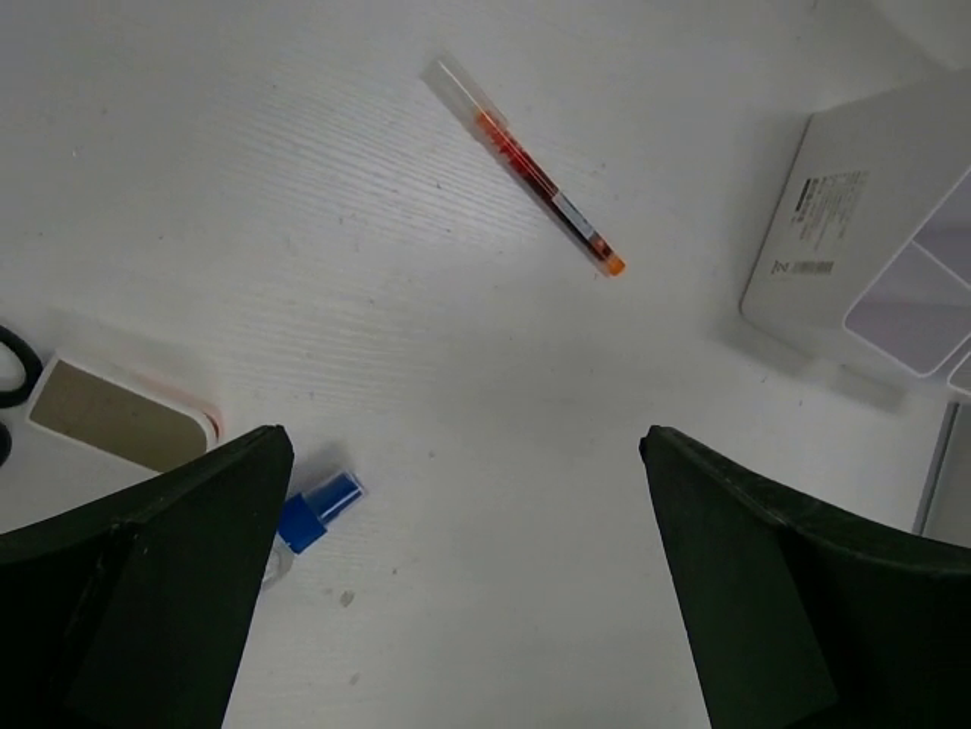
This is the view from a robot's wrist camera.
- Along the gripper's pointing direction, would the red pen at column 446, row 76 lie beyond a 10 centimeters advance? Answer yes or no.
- Yes.
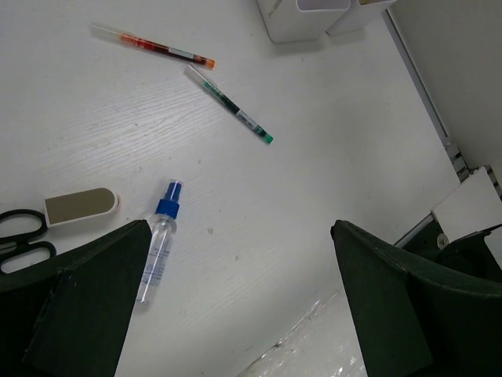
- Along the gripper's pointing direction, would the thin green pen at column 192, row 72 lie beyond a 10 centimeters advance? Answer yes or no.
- Yes.
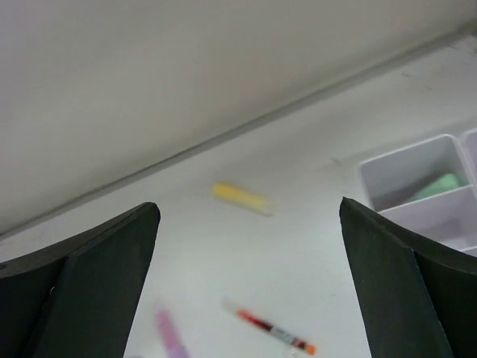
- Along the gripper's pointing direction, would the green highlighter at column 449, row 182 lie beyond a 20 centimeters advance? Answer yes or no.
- No.
